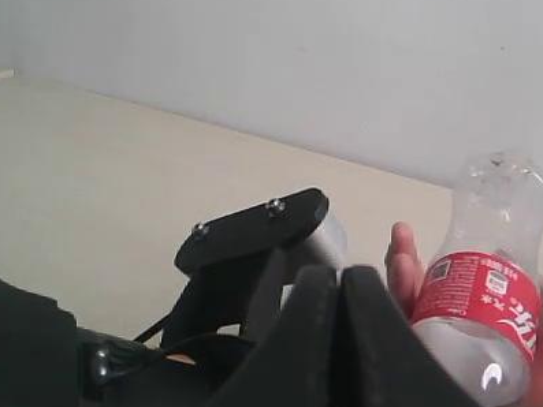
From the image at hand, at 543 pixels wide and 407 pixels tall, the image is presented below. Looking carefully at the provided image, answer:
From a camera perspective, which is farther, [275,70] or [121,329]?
[275,70]

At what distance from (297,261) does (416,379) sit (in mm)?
195

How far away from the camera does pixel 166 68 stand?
2.798 feet

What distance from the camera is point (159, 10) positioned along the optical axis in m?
0.817

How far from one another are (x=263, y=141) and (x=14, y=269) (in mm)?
325

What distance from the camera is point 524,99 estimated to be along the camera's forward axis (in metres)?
0.654

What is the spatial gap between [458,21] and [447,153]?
147mm

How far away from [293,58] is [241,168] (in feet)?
0.471

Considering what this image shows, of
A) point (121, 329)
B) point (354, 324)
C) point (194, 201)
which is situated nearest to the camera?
point (354, 324)

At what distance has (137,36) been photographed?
85.1 cm

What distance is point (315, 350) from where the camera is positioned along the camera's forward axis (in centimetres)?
8.9

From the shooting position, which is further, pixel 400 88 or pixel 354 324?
pixel 400 88

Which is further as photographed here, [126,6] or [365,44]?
[126,6]

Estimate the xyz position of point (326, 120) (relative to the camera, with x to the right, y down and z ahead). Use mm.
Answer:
(63, -96, 775)

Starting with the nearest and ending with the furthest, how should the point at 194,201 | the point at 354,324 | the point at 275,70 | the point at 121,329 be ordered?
the point at 354,324 → the point at 121,329 → the point at 194,201 → the point at 275,70

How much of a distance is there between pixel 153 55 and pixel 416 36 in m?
0.346

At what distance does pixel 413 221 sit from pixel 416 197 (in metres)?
0.052

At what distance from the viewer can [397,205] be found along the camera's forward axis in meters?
0.665

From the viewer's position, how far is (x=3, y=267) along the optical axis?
56.2cm

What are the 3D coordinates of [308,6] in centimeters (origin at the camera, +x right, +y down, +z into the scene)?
(3.9, -21.6, 72.0)

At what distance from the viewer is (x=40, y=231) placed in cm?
60.7

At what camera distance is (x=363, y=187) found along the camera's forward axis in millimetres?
698

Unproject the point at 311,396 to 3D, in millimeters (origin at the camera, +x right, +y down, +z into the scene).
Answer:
(5, 21, 79)
